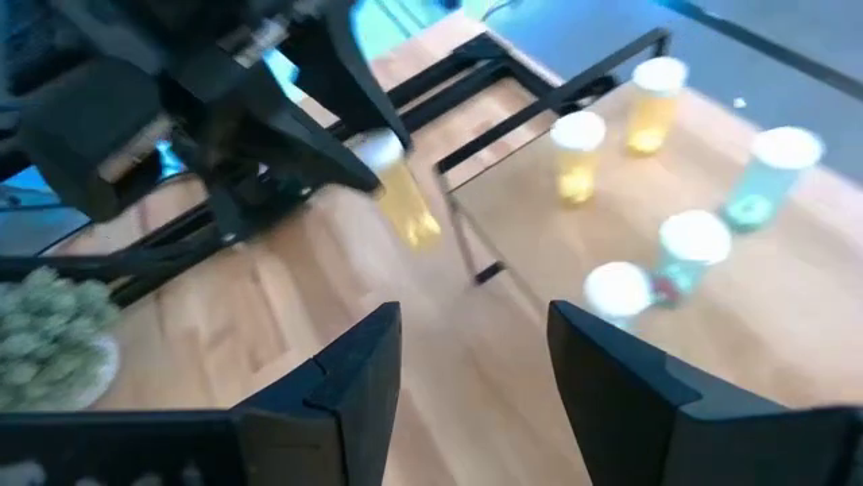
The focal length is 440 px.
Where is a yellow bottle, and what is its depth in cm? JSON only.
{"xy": [661, 73], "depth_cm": 25.9}
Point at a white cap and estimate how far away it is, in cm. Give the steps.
Location: (580, 128)
Edge pixels: (552, 130), (606, 130)
Apparent size = 606 - 552 = 54 px
True size ≈ 3.0 cm
Distance = focal length × true size / apparent size = 440 × 3.0 / 54 = 24.4 cm
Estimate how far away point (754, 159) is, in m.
0.224
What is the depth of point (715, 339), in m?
0.235
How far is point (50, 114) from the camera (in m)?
0.142
